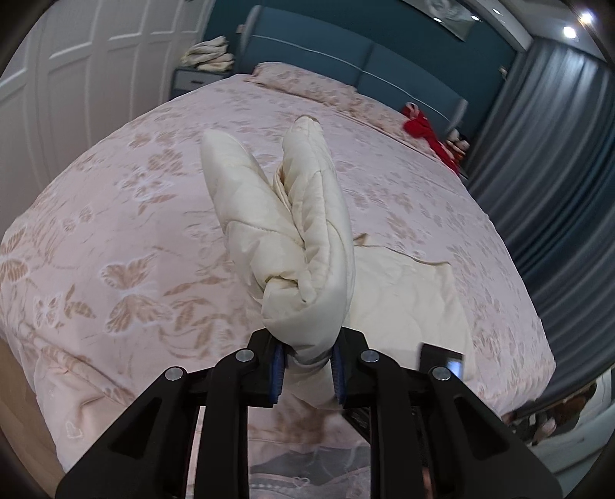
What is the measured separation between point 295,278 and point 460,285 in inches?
24.25

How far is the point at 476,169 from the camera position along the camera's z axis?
1749mm

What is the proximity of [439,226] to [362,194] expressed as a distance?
12.53 inches

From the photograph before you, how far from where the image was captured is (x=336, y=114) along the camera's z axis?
1.210 metres

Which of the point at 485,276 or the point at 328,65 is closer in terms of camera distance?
the point at 485,276

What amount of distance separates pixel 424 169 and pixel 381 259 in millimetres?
1001

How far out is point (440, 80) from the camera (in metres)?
1.430

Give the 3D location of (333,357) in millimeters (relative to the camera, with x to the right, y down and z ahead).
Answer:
(11, 44, 89)

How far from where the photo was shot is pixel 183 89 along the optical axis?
1.359 metres

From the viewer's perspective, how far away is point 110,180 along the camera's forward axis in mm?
346

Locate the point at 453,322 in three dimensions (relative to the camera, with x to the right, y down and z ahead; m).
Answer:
(0.252, 0.127, 0.337)

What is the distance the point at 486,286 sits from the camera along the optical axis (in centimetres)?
59.7

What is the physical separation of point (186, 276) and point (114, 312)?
0.120 metres

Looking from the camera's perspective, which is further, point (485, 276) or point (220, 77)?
point (220, 77)

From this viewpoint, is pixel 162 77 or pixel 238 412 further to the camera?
pixel 162 77

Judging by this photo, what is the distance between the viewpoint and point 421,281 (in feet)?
1.259

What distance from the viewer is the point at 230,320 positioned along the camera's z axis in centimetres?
28.6
